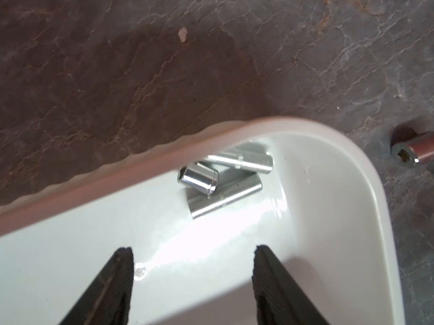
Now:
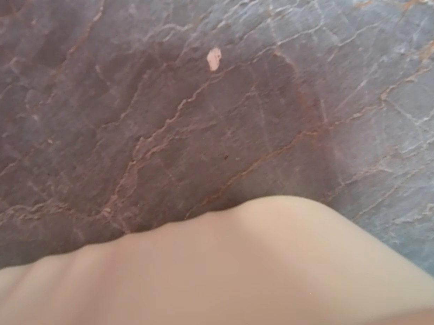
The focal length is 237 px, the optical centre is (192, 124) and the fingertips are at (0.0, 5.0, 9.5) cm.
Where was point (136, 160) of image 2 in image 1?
[135, 102]
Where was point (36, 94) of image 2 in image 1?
[70, 59]
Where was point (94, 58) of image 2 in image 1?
[106, 35]
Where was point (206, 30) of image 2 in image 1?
[176, 16]
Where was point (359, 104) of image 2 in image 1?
[279, 62]
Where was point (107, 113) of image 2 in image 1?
[116, 71]
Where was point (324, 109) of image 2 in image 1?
[256, 66]
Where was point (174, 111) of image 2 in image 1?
[159, 69]
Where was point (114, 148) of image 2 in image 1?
[120, 95]
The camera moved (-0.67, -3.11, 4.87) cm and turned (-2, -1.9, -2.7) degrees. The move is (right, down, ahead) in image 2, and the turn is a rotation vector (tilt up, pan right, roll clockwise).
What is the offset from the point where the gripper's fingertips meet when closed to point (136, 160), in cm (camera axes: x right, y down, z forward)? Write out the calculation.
Match in image 1: (135, 102)
Lens distortion: small, but non-square pixels can throw off triangulation
Depth ≈ 9.1 cm
Right of the camera = (x - centre x) × depth / focal length = (136 - 192) × 9.1 / 237 = -2.2 cm
Down from the camera = (y - centre y) × depth / focal length = (160 - 124) × 9.1 / 237 = 1.4 cm
Offset = (right, down, depth) - fingertips = (-2.2, 1.4, 9.1) - (0.0, 5.0, 9.5) = (-2.2, -3.6, -0.4) cm
Between the fingers? no
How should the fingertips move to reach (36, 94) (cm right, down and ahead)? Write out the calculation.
Match in image 1: (70, 59)
Lens distortion: small
Without the rotation = (70, 59) rotated by (2, 1.9, 2.7) degrees = (82, 46)
Disparity in y = 46 - 94 = -48 px
Pixels from centre = 46 - 124 = -78 px
Depth = (focal length × move down - pixels from centre × move ahead) / disparity = (237 × (-3.11) - (-78) × 4.87) / (-48) = (-737.07 - (-379.86)) / (-48) = -357.21 / (-48) = 7.4 cm
Right of the camera = (x - centre x) × depth / focal length = (36 - 192) × 7.4 / 237 = -4.9 cm
Down from the camera = (y - centre y) × depth / focal length = (94 - 124) × 7.4 / 237 = -0.9 cm
Offset = (right, down, depth) - fingertips = (-4.9, -0.9, 7.4) - (0.0, 5.0, 9.5) = (-4.9, -5.9, -2.1) cm
Between the fingers? no
